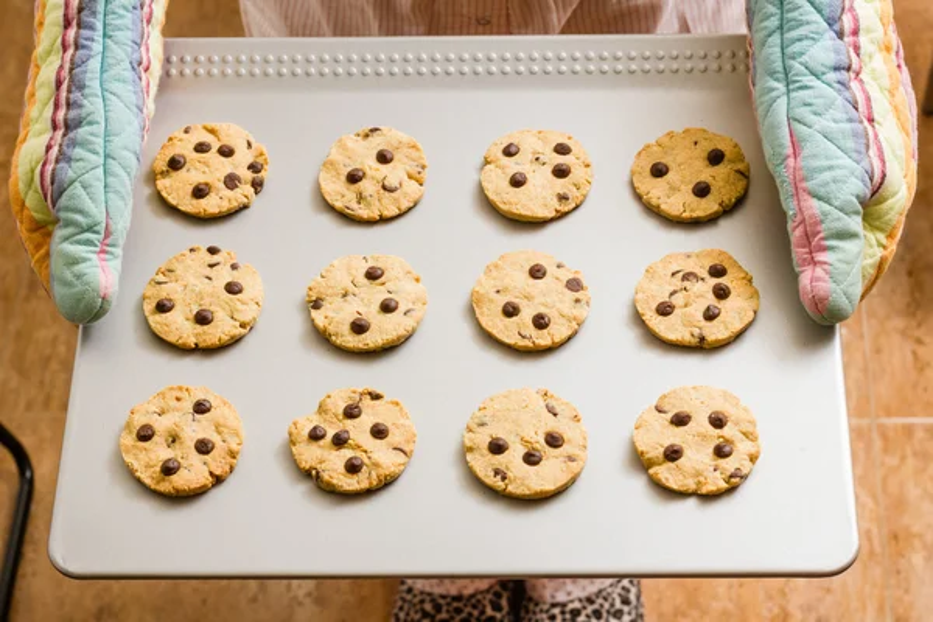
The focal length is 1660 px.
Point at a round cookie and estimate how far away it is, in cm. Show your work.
Position in the image: (353, 440)
Edge pixels: (293, 451), (415, 433)
Size in pixels = √((415 - 293)² + (451 - 433)²) = 123 px
True size ≈ 6.3 cm
Distance from the camera = focal length · true size / size in pixels = 1660 · 6.3 / 123 = 85.0 cm
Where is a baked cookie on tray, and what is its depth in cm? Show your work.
Position in the image: (697, 440)
Edge pixels: (633, 434), (759, 447)
Size in pixels = √((759 - 633)² + (447 - 434)²) = 127 px
True size ≈ 6.4 cm
Distance from the camera = focal length · true size / size in pixels = 1660 · 6.4 / 127 = 83.7 cm
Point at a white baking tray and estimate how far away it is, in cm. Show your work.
Position in the image: (448, 336)
Edge pixels: (81, 336), (834, 330)
Size in pixels = √((834 - 81)² + (336 - 330)²) = 753 px
True size ≈ 39.3 cm
Distance from the camera = focal length · true size / size in pixels = 1660 · 39.3 / 753 = 86.6 cm
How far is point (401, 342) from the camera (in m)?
0.874
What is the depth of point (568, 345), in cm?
87.1
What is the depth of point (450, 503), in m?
0.832
